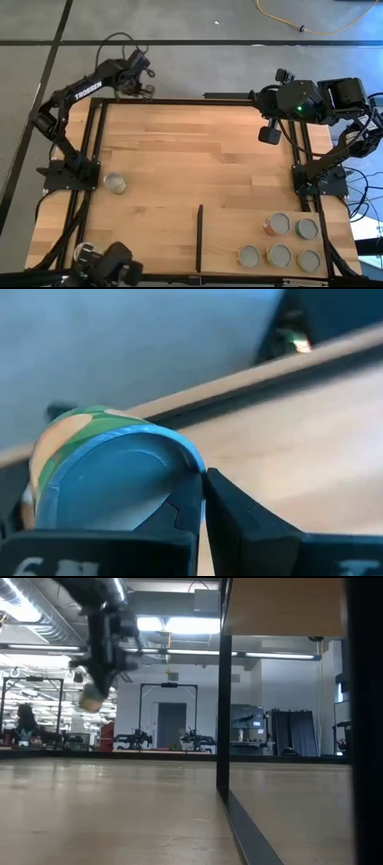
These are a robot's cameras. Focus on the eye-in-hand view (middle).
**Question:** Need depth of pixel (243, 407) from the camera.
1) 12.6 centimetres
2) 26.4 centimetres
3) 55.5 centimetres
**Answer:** 2

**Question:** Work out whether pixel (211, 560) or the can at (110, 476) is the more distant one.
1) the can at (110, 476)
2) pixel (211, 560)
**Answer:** 2

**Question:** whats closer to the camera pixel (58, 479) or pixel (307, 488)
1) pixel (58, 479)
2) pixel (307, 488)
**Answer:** 1

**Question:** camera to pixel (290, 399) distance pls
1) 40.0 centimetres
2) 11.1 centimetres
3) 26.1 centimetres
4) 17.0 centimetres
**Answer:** 3

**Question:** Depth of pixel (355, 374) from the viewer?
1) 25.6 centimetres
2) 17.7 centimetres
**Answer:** 1

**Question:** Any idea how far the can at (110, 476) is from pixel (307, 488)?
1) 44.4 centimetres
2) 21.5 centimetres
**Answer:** 2

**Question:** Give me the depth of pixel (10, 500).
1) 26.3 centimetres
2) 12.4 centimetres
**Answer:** 1

